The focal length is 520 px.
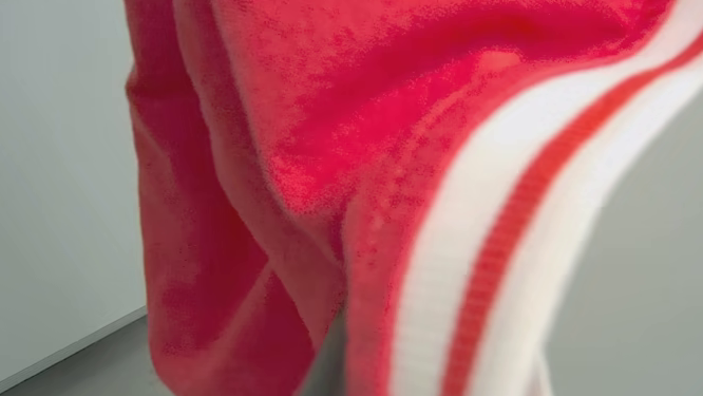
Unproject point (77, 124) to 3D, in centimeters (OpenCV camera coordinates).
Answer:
(-28.4, -7.8, 56.0)

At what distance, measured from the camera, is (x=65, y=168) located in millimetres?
575

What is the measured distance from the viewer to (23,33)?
0.48m

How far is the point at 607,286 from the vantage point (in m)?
0.56

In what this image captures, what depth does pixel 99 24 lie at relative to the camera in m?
0.53

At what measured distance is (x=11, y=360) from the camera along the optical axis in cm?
63.1

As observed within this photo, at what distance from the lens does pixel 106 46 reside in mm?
547

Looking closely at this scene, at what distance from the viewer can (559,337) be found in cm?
61.5

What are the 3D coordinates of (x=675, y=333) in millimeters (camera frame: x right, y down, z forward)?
(346, 145, 525)

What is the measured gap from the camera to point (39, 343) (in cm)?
65.2

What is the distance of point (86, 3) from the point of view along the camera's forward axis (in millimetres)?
511
